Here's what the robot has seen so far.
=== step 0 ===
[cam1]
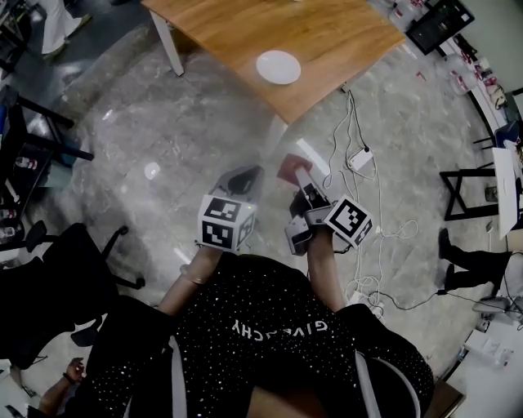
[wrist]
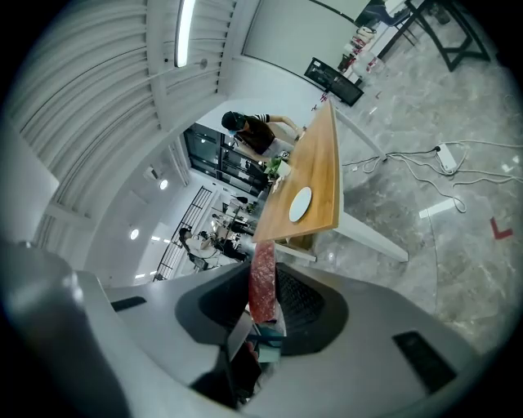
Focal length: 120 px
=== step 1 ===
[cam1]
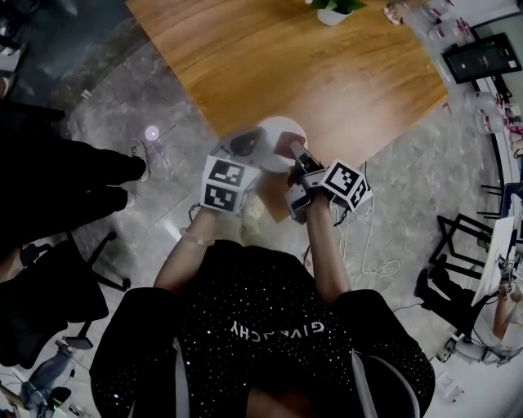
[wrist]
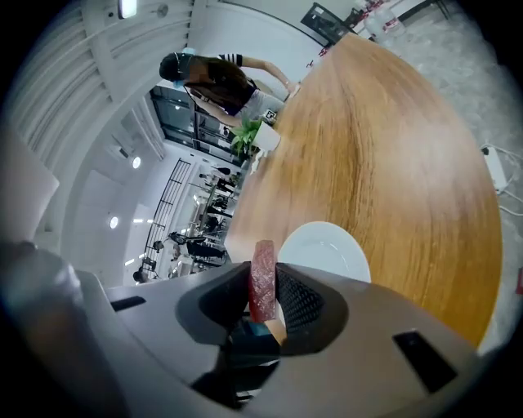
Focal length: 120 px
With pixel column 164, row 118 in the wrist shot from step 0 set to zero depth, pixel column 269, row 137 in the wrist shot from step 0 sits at -0.26 m.
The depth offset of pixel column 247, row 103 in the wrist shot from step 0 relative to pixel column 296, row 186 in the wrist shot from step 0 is 2.17 m.
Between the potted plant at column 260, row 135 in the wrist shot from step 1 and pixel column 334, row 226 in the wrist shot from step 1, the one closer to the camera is pixel column 334, row 226 in the wrist shot from step 1.
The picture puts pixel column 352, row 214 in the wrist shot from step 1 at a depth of 0.13 m.
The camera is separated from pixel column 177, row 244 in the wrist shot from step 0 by 6.11 m.
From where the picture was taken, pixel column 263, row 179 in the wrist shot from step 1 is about 0.52 m away.
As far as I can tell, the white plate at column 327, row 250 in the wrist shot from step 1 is 0.14 m from the camera.
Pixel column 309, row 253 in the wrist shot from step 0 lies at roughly 1.43 m from the camera.
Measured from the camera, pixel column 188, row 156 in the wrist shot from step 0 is 6.26 m away.
